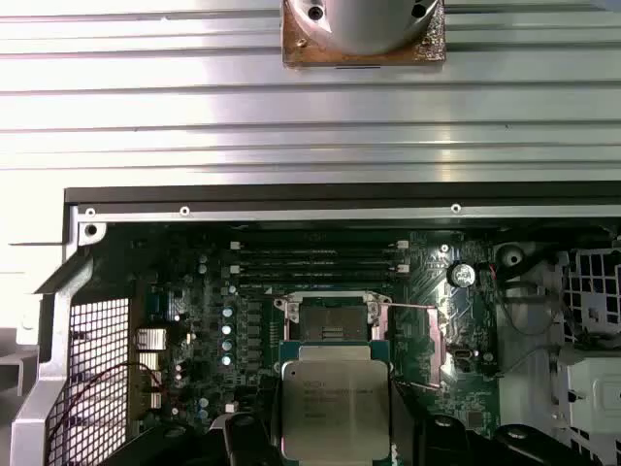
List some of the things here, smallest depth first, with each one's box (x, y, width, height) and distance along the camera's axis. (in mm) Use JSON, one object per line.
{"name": "silver coin cell battery", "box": [446, 263, 30, 25], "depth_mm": 332}
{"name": "green computer motherboard", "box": [146, 228, 354, 209], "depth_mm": 341}

